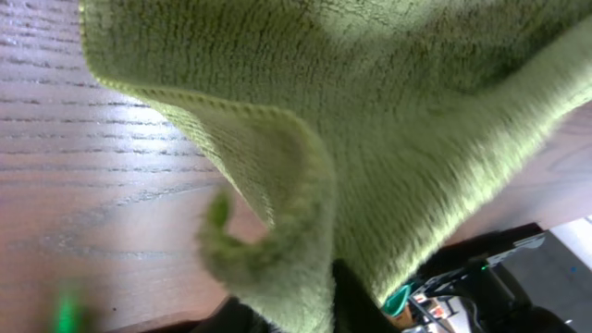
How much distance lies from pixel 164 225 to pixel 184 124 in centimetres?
7.7

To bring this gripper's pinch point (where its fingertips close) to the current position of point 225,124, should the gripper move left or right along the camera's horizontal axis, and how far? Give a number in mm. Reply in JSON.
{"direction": "left", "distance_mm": 25}

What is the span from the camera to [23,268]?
14.5cm

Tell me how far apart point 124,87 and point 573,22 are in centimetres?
22.1

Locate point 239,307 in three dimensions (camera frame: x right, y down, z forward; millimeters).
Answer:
(-13, 30, 63)

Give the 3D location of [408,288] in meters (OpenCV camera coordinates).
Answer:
(0.143, 0.158, 0.389)

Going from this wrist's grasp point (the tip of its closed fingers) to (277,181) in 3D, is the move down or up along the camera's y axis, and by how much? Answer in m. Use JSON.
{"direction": "up", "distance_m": 0.028}

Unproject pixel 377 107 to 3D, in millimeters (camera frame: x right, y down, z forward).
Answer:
(37, -28, 141)

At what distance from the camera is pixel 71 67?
89 mm

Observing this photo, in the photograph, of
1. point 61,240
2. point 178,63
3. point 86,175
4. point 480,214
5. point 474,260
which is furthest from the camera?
point 474,260

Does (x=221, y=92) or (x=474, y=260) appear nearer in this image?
(x=221, y=92)

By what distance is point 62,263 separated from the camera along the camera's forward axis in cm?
15.2

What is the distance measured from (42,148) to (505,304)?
507mm

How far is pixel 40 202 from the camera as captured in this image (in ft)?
0.394

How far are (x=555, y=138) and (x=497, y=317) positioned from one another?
0.842ft

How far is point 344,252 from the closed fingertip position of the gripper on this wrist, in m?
0.028

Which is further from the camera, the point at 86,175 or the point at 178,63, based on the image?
the point at 86,175

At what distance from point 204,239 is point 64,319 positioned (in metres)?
0.113

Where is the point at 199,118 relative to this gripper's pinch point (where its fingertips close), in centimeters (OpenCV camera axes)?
(-3.3, -5.0, 0.8)

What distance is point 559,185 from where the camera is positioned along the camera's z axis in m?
0.416

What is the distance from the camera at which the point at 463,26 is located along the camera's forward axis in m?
0.137

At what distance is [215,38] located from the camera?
99mm

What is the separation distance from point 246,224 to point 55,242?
96 millimetres

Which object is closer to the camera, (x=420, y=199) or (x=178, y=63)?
(x=178, y=63)

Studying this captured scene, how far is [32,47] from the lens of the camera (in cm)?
8.2

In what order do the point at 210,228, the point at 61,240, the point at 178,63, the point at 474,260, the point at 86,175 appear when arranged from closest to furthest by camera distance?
the point at 178,63 < the point at 86,175 < the point at 61,240 < the point at 210,228 < the point at 474,260

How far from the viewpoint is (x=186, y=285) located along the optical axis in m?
0.220
